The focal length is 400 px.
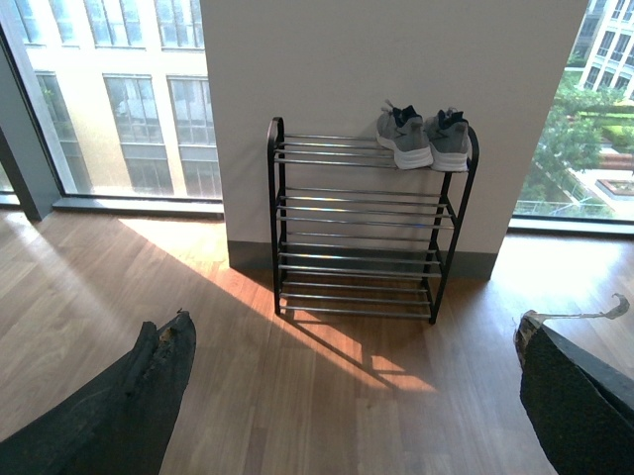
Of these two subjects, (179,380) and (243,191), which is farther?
(243,191)

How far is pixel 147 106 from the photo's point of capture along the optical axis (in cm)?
146.7

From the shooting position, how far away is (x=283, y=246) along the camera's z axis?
47.67 inches

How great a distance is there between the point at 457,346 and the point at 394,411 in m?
0.257

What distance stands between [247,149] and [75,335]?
0.677 metres

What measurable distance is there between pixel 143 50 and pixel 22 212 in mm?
862

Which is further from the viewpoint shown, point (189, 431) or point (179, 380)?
point (189, 431)

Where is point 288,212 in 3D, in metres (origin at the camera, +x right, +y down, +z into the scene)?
(-0.085, -0.094, 1.213)

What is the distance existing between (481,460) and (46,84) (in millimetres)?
1803

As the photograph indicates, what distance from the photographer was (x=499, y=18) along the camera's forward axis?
893 millimetres

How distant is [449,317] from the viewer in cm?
110.1

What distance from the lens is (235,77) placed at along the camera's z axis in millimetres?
994

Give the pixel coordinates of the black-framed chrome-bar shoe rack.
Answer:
[358, 213]

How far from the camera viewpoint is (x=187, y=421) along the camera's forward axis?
845mm

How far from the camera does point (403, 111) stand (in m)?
0.867

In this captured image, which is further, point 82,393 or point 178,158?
point 178,158

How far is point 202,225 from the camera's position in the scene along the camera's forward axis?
1535 millimetres

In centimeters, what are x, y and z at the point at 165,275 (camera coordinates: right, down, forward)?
(-48.1, 10.5, 126.2)
